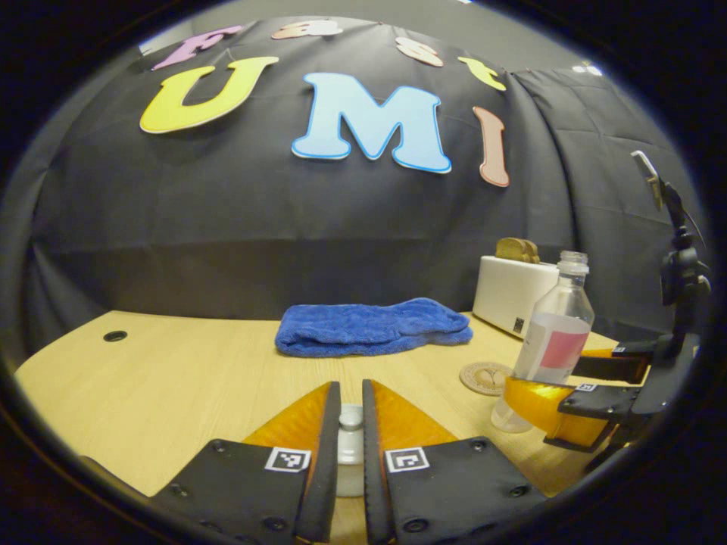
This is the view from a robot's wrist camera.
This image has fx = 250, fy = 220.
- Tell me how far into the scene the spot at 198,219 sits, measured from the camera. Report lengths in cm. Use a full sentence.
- The spot at 198,219 is at a depth of 39.6 cm.
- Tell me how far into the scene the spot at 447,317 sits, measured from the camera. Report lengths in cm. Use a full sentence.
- The spot at 447,317 is at a depth of 46.4 cm.
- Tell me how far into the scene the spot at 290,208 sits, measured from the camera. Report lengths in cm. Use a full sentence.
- The spot at 290,208 is at a depth of 45.0 cm.
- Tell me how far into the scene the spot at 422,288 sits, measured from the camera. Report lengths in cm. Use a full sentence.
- The spot at 422,288 is at a depth of 55.8 cm.
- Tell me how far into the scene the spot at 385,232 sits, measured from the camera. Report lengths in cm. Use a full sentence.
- The spot at 385,232 is at a depth of 50.9 cm.
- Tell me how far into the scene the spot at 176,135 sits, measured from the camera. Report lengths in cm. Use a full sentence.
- The spot at 176,135 is at a depth of 33.5 cm.
